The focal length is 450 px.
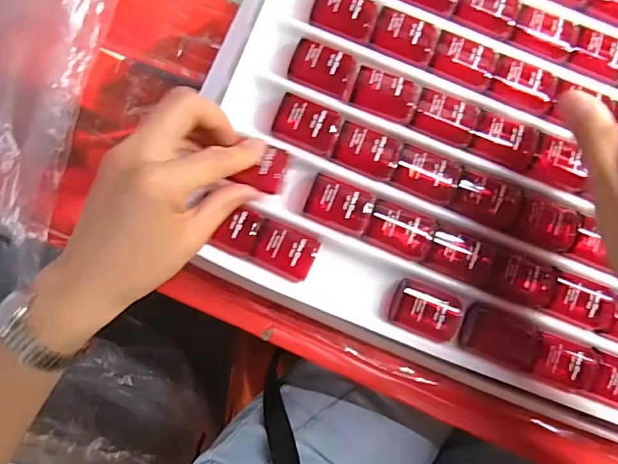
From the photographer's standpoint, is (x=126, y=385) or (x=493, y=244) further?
(x=126, y=385)

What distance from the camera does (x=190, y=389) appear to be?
80.0cm

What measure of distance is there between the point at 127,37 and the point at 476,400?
376 mm

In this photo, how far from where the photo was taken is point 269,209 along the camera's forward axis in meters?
0.293

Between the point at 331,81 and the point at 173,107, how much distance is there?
0.370 feet

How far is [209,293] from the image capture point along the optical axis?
320 mm

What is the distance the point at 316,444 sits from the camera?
377 millimetres

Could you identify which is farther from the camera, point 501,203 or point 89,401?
point 89,401

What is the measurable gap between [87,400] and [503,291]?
60.2 centimetres

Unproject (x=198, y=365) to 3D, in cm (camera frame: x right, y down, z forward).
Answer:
(-21.9, 26.5, 89.5)

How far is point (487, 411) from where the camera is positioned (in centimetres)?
33.5

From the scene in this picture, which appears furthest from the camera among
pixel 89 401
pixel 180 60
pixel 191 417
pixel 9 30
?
pixel 191 417

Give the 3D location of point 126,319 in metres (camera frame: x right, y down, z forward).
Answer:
(-0.333, 0.159, 0.822)

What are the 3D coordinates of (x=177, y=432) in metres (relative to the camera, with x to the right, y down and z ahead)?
(-0.211, 0.322, 0.725)

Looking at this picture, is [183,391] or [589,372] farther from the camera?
[183,391]

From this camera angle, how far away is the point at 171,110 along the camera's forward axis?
23.4 centimetres

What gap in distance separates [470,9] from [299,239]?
0.198 m

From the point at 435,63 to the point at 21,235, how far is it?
12.22 inches

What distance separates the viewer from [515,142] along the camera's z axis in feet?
0.989

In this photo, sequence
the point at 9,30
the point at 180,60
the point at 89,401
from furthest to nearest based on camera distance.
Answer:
the point at 89,401
the point at 180,60
the point at 9,30

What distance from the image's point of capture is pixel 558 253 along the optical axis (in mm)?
309

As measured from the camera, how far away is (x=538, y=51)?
31.9 cm

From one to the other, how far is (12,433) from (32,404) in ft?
0.062
